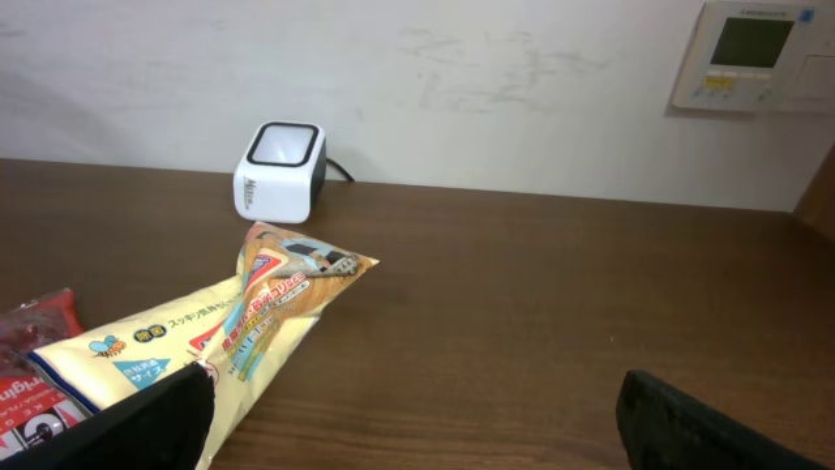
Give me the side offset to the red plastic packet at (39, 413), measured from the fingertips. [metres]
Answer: Probably 0.213 m left.
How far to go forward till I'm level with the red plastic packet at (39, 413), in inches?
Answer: It's 4.0 in.
